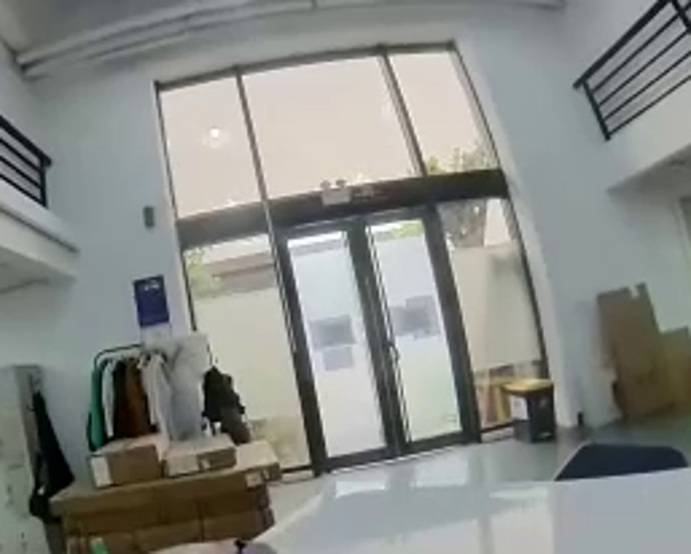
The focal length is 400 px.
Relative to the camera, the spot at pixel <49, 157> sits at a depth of 340.1cm.
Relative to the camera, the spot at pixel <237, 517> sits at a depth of 206.8cm.
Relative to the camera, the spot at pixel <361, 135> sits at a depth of 416.4cm.
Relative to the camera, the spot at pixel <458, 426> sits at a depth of 370.3cm.
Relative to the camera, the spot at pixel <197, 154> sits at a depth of 386.2cm.
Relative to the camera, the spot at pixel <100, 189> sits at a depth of 344.3cm.
